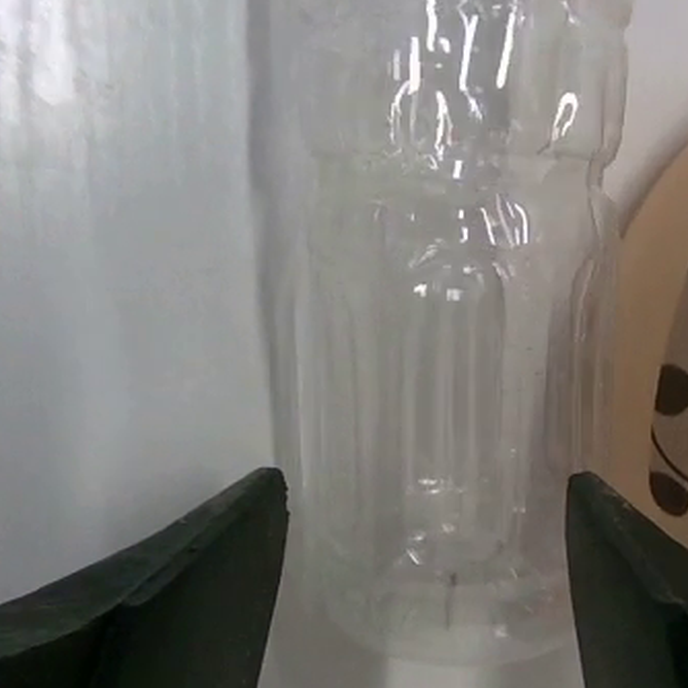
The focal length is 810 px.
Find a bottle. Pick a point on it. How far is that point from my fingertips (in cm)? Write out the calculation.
Where the fingertips would meet: at (421, 489), depth ~ 14.9 cm
Bottle: at (464, 81), depth ~ 16.3 cm
Forward = object depth - fingertip depth = 16.3 - 14.9 = 1.4 cm
Right of the fingertips ~ 0.8 cm
Down from the fingertips ~ -8.0 cm
Total distance = sqrt(forward**2 + right**2 + down**2) = sqrt(1.4**2 + 0.8**2 + (-8.0)**2) = 8.2 cm
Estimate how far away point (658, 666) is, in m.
0.08
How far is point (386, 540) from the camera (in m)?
0.18
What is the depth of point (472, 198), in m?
0.17
